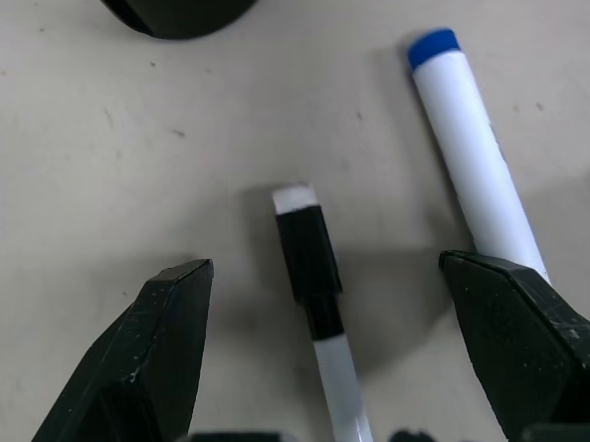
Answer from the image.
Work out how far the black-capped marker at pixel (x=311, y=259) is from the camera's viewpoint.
107 mm

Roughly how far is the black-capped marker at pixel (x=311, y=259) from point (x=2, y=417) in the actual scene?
108 mm

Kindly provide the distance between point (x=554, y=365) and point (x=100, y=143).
133 mm

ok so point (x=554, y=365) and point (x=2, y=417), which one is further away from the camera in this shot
point (x=2, y=417)

